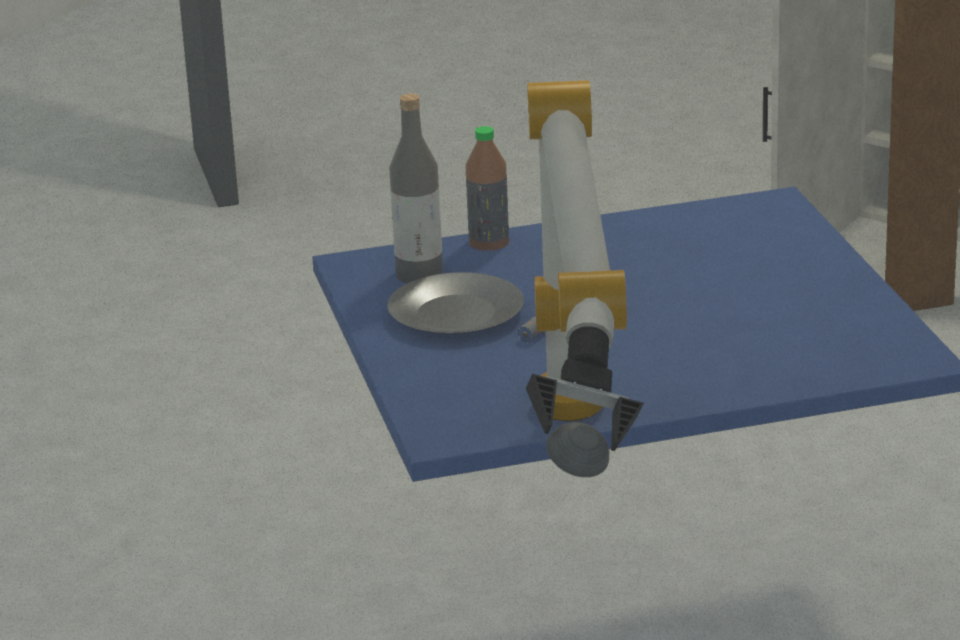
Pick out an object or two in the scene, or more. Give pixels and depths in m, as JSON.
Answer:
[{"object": "bowl", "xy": [578, 449], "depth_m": 3.027}]

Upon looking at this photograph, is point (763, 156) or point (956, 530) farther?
point (763, 156)

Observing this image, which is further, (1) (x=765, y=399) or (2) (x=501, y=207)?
(2) (x=501, y=207)

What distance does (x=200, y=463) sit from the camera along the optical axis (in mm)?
4713

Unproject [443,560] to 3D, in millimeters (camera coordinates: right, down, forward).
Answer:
(-64, 420, 4373)

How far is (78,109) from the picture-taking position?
6.364m

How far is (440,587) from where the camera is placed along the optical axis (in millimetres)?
4296

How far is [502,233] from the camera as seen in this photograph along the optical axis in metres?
4.038

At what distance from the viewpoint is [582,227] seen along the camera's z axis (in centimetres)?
326.2

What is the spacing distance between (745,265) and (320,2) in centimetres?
328.7

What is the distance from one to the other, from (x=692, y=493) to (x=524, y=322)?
86.0 centimetres

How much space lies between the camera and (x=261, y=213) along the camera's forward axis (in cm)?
573.7

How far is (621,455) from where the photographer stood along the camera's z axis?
15.344 ft

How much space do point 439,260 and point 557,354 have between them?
19.54 inches

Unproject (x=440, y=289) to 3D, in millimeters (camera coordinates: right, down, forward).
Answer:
(-62, -48, 3900)

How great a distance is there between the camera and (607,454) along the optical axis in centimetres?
305.1

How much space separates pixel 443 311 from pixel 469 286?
8.2 cm

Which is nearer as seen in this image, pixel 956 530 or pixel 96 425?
pixel 956 530
